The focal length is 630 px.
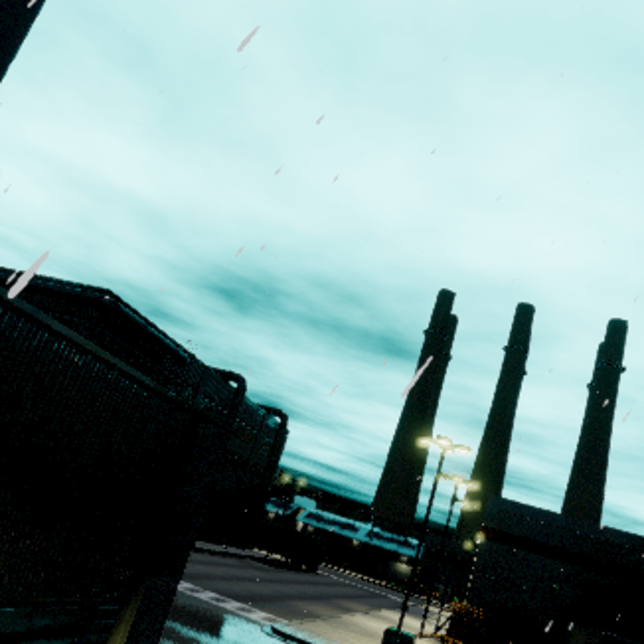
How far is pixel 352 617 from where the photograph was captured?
37.7m

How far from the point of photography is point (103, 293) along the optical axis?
42.8m

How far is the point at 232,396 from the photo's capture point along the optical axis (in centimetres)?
6298

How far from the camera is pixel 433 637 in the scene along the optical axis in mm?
37383

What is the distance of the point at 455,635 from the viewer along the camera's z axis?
39745 millimetres
